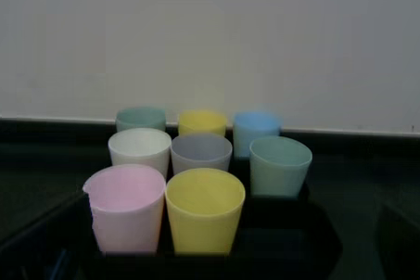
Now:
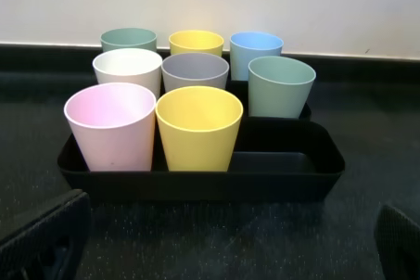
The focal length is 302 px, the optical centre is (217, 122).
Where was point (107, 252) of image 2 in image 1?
out of view
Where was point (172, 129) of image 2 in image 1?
[180, 213]
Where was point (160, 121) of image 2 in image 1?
[169, 205]
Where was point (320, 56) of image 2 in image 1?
[317, 131]
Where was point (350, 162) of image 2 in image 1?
[347, 243]
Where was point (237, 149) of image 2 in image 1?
[240, 228]
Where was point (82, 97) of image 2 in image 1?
[98, 179]
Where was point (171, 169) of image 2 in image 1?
[177, 250]
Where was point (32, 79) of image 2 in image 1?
[47, 151]
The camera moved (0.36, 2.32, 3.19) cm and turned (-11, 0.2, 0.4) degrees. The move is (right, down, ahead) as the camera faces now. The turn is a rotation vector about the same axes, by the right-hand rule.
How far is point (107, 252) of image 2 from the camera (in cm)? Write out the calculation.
Same point in image 1: out of view, so can't triangulate
Depth ≈ 23.5 cm
